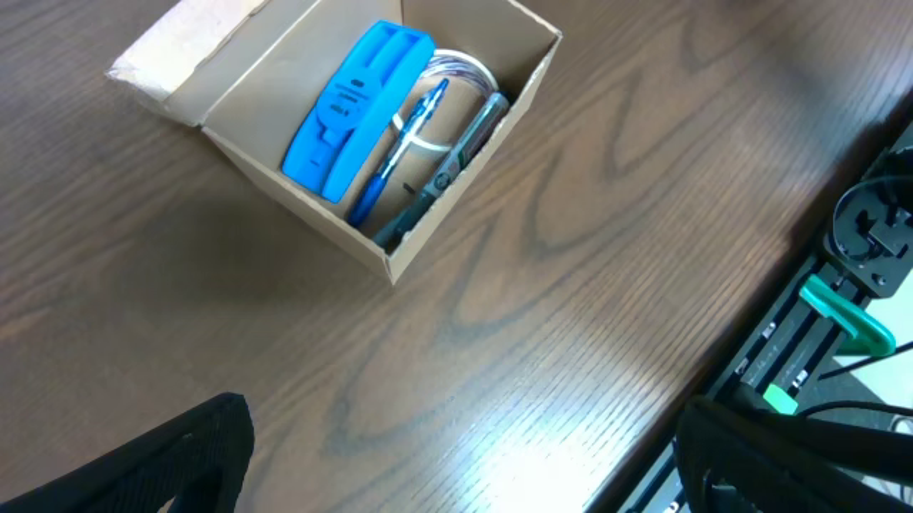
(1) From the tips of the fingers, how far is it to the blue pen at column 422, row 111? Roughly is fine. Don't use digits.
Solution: Thirty-one centimetres.
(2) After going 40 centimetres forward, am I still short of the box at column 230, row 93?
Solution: No.
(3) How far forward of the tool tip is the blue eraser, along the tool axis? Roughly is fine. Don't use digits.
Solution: Twenty-eight centimetres.
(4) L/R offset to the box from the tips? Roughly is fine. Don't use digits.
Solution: Left by thirteen centimetres.
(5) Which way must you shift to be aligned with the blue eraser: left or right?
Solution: Left.
